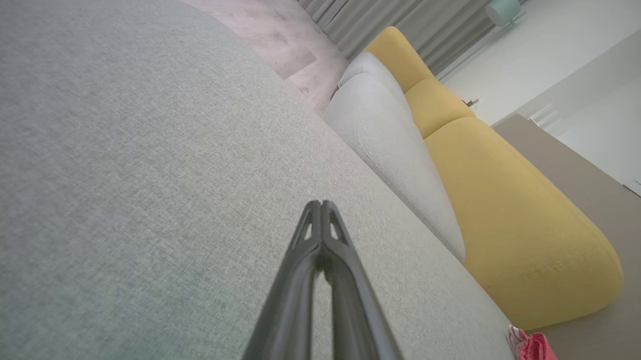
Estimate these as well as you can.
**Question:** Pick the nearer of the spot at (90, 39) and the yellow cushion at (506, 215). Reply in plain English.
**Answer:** The spot at (90, 39), by the look of it.

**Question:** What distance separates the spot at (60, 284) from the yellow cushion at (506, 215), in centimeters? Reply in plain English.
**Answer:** I get 102.7 cm.

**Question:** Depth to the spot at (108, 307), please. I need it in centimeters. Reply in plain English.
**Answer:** 10.2 cm.

